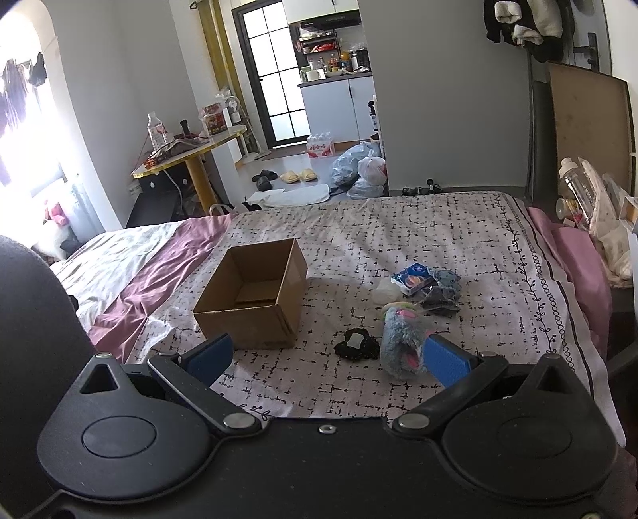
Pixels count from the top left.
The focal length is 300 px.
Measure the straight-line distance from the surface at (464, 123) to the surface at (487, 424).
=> 1772 millimeters
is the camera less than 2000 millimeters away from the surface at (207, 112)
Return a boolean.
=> true
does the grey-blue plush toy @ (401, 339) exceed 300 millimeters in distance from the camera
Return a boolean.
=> true
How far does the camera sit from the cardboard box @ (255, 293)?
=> 615 millimeters
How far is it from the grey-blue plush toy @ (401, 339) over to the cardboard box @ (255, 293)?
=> 346 millimeters
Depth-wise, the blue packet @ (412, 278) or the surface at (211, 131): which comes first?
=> the blue packet @ (412, 278)
